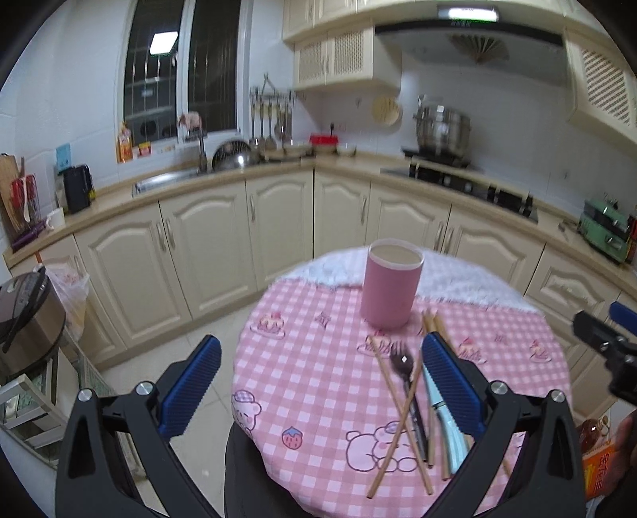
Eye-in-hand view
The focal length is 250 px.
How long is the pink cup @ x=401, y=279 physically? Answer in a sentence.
I'd put the pink cup @ x=401, y=279 at 0.132m.
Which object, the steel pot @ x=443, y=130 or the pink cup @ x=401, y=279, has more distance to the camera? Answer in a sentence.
It's the steel pot.
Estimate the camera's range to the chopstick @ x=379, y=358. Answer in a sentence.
The chopstick @ x=379, y=358 sits about 0.300m away.
